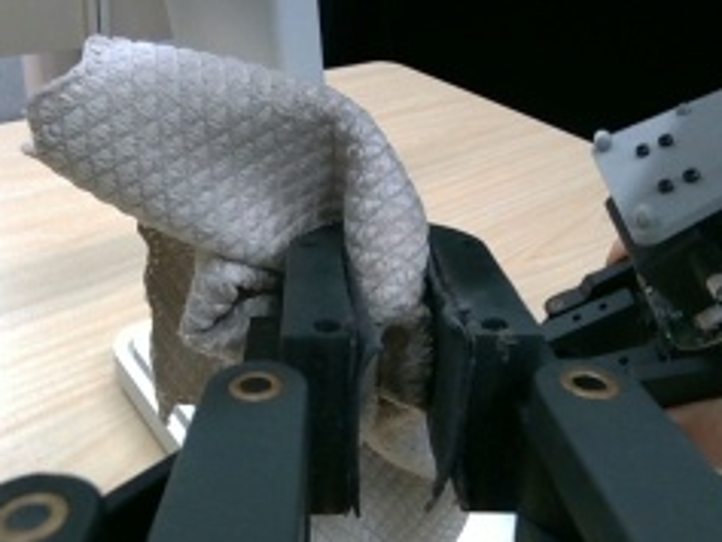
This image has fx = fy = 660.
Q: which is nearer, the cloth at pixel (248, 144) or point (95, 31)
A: the cloth at pixel (248, 144)
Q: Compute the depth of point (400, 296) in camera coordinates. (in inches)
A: 3.6 inches
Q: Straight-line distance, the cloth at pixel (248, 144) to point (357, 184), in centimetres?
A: 1.7 centimetres
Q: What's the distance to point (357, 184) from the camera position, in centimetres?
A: 9.3 centimetres
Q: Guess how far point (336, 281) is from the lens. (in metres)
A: 0.086 metres
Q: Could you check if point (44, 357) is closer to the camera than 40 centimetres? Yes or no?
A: yes
